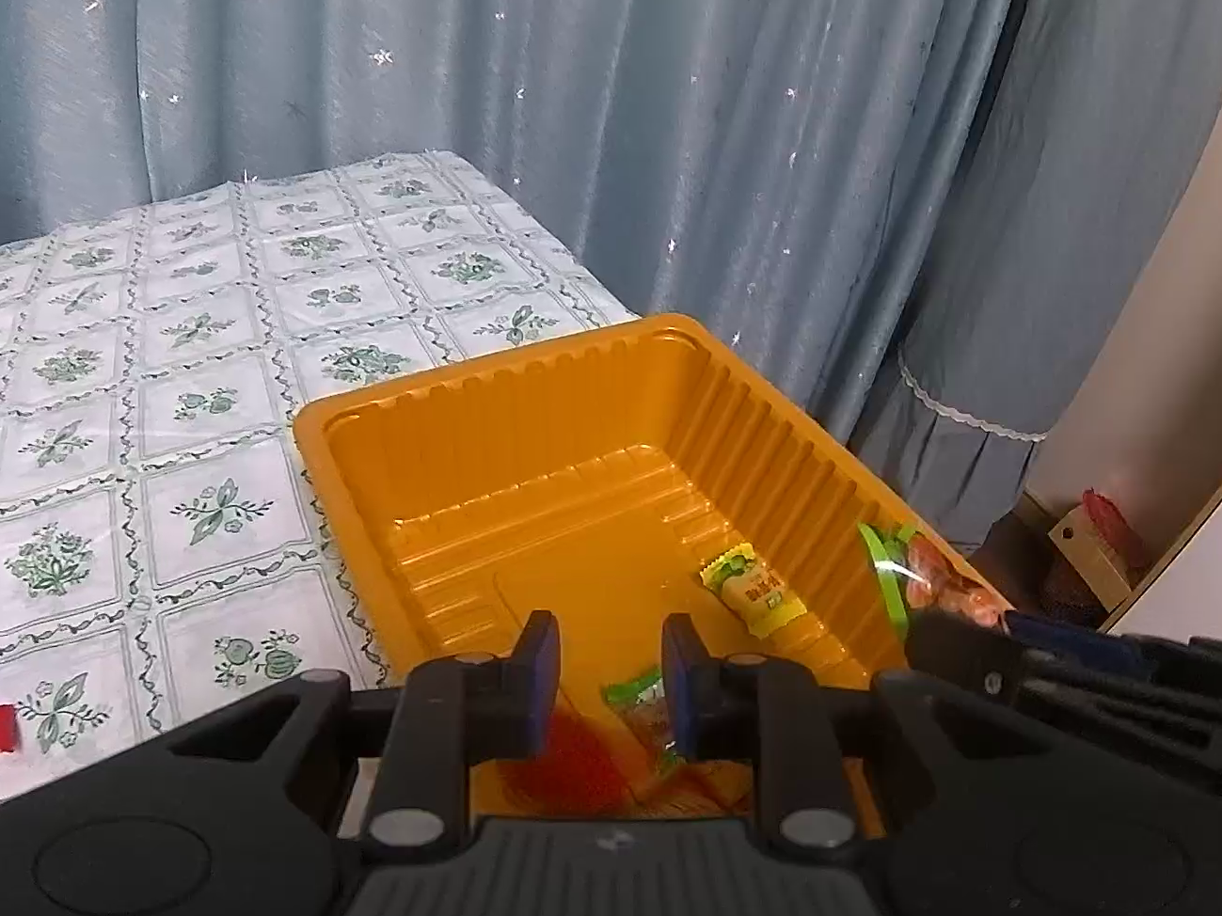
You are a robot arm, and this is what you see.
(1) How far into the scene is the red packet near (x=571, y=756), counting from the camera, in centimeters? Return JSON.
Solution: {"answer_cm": 24.9}
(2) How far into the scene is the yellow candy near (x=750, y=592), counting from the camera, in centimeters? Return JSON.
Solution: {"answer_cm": 30.9}
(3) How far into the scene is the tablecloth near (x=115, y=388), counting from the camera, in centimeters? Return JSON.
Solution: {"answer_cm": 35.7}
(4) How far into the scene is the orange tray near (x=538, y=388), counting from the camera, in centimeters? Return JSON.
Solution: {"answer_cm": 33.8}
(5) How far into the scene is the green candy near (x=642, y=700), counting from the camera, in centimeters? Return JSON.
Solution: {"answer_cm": 26.1}
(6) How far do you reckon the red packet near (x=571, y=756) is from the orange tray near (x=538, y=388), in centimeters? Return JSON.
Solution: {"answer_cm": 17.2}
